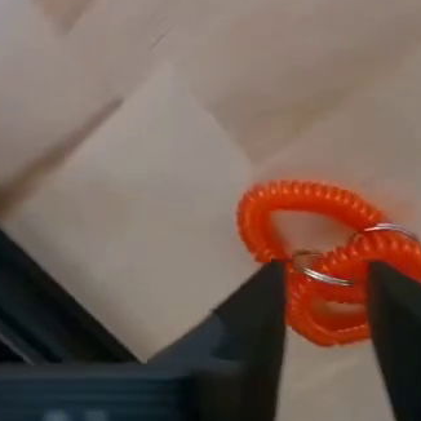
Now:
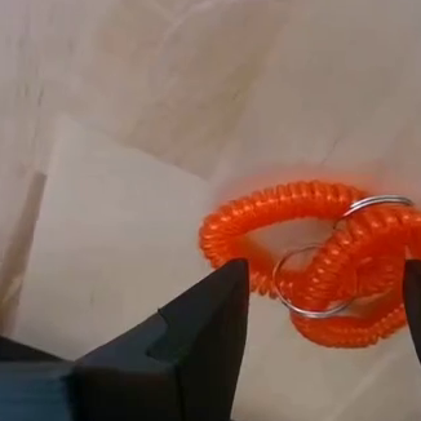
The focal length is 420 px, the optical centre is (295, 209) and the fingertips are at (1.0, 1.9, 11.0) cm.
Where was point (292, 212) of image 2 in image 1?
[321, 208]
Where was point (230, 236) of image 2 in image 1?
[260, 211]
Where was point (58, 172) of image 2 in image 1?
[134, 106]
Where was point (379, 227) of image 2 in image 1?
[383, 248]
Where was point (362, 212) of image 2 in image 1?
[375, 232]
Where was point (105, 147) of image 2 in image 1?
[187, 104]
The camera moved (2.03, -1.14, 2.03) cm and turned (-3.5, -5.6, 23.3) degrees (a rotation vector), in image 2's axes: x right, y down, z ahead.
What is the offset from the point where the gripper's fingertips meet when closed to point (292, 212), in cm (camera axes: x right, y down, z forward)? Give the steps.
In image 1: (321, 208)
Lens distortion: small
Without the rotation = (321, 208) rotated by (3.5, 5.6, -23.3) degrees = (354, 164)
Parallax in x = 354 - 292 = 62 px
Pixels from centre = 354 - 295 = 59 px
Depth = (focal length × move right - pixels from centre × move ahead) / parallax = (420 × 2.03 - 59 × 2.03) / 62 = (852.6 - 119.77) / 62 = 732.83 / 62 = 11.8 cm
Right of the camera = (x - centre x) × depth / focal length = (292 - 295) × 11.8 / 420 = -0.1 cm
Down from the camera = (y - centre y) × depth / focal length = (212 - 209) × 11.8 / 420 = 0.1 cm
From the fingertips = (right, down, depth) - fingertips = (-0.1, 0.1, 11.8) - (1.0, 1.9, 11.0) = (-1.1, -1.8, 0.8) cm
Between the fingers? maybe
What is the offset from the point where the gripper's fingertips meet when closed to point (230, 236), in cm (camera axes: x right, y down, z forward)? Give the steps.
In image 1: (260, 211)
Lens distortion: small
Without the rotation = (260, 211) rotated by (3.5, 5.6, -23.3) degrees = (299, 191)
Parallax in x = 299 - 230 = 69 px
Pixels from centre = 299 - 295 = 4 px
Depth = (focal length × move right - pixels from centre × move ahead) / parallax = (420 × 2.03 - 4 × 2.03) / 69 = (852.6 - 8.12) / 69 = 844.48 / 69 = 12.2 cm
Right of the camera = (x - centre x) × depth / focal length = (230 - 295) × 12.2 / 420 = -1.9 cm
Down from the camera = (y - centre y) × depth / focal length = (236 - 209) × 12.2 / 420 = 0.8 cm
From the fingertips = (right, down, depth) - fingertips = (-1.9, 0.8, 12.2) - (1.0, 1.9, 11.0) = (-2.9, -1.1, 1.2) cm
Between the fingers? no
